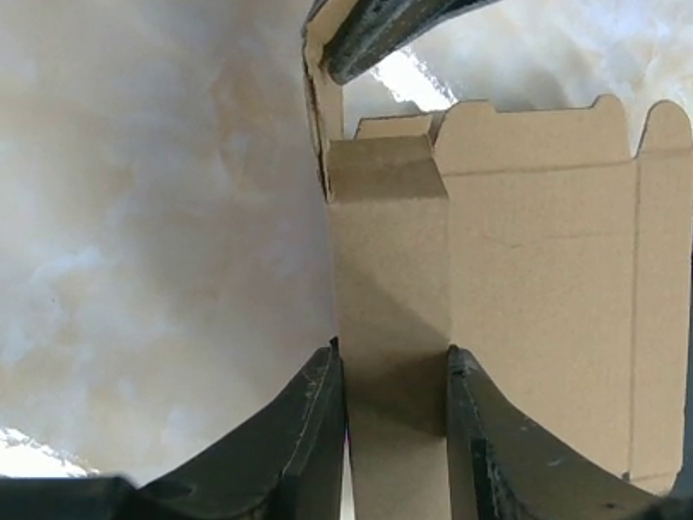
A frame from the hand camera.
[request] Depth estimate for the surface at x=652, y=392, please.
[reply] Approximately 9.7 inches.
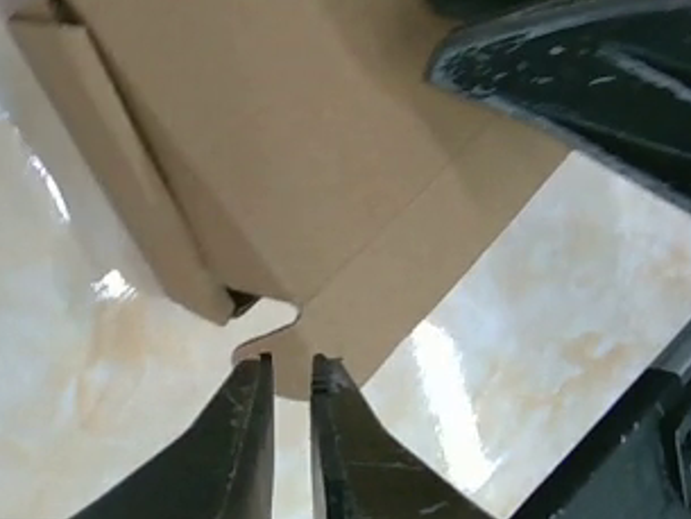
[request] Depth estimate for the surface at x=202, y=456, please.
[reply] Approximately 3.9 inches.
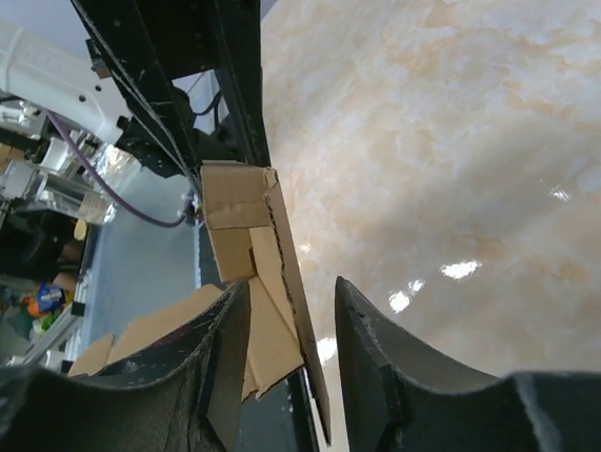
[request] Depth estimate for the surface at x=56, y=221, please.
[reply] Approximately 106.8 inches.
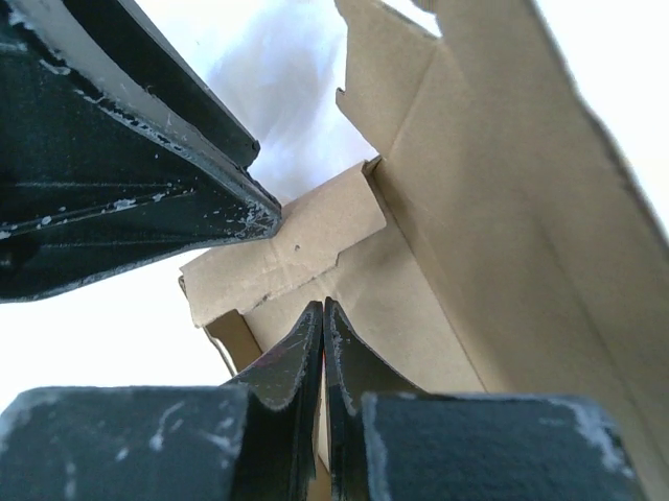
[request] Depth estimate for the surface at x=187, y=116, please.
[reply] Approximately 5.4 inches.
